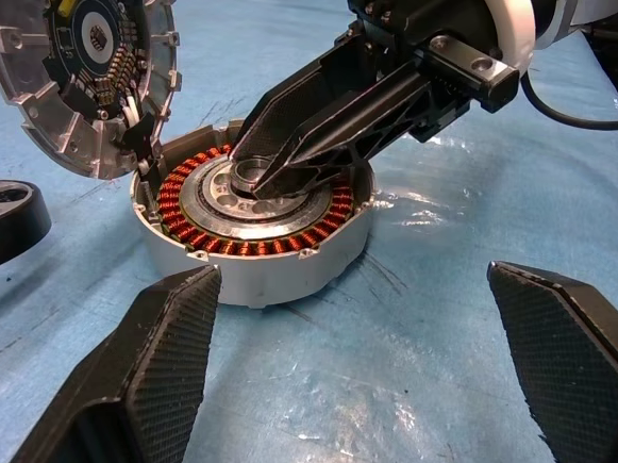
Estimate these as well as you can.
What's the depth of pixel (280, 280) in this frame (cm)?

13.4cm

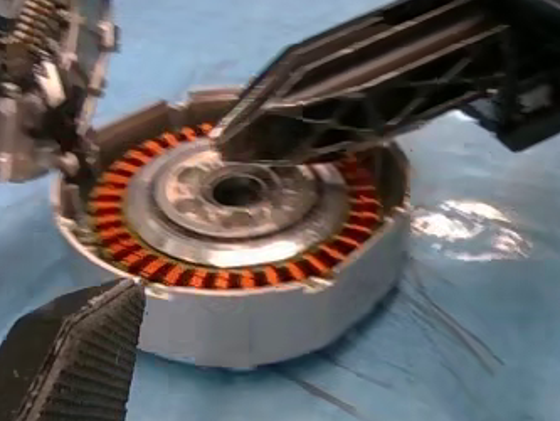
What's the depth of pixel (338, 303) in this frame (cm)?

15.3cm

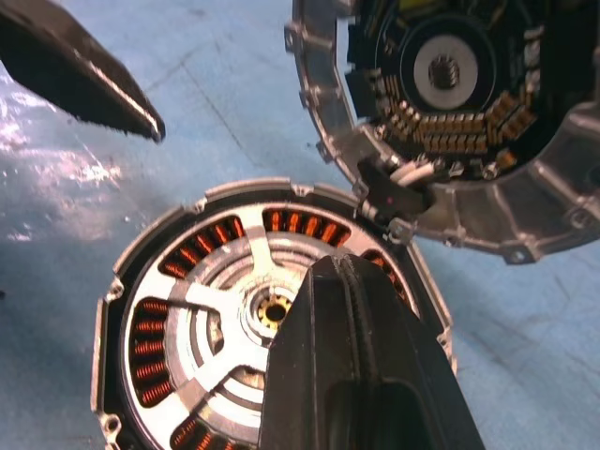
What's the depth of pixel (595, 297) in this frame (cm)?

13.4cm

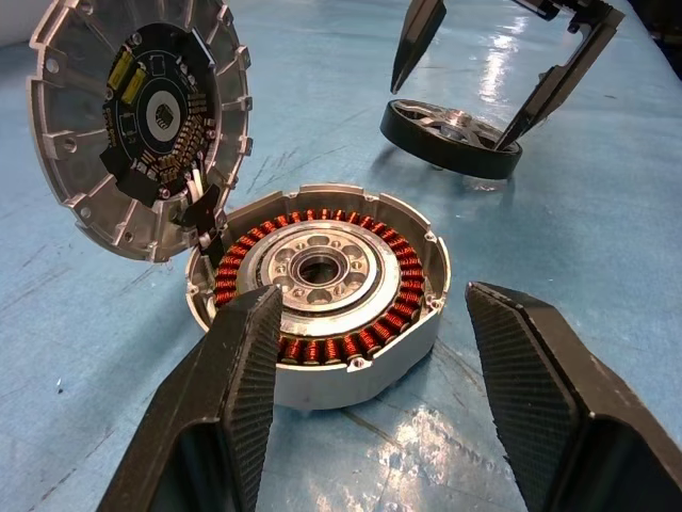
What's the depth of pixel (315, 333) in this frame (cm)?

12.1cm

